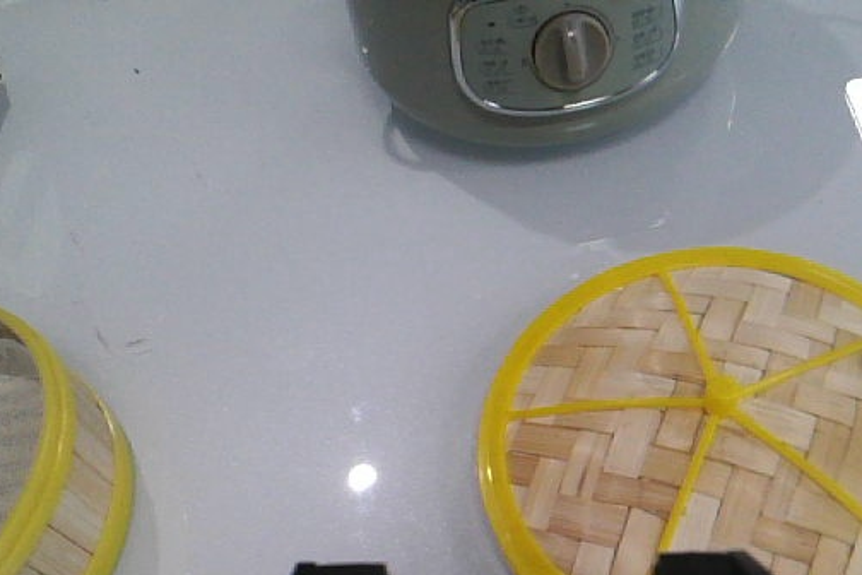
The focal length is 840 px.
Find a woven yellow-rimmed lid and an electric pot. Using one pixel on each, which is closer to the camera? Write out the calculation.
Woven yellow-rimmed lid: at (707, 397), depth ~ 36.6 cm
Electric pot: at (501, 72), depth ~ 45.1 cm
Comparison: 36.6 < 45.1
Closer to the camera: woven yellow-rimmed lid
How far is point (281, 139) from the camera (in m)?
0.568
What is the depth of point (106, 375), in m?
0.473
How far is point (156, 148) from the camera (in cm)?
58.1
